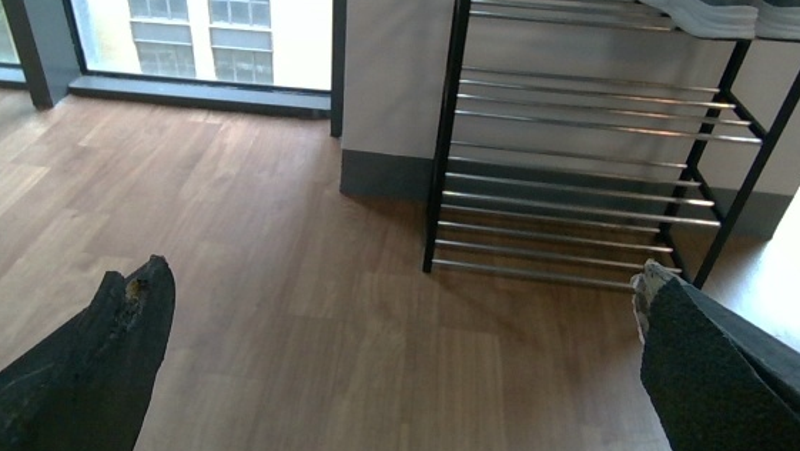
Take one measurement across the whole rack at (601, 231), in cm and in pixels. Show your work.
True size ≈ 45.9 cm
Edges: (441, 108), (772, 151)
Apparent size = √((772 − 441)² + (151 − 108)²) = 334 px
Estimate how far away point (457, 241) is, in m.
1.02
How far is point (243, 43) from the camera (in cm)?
150.8
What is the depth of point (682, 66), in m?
0.92
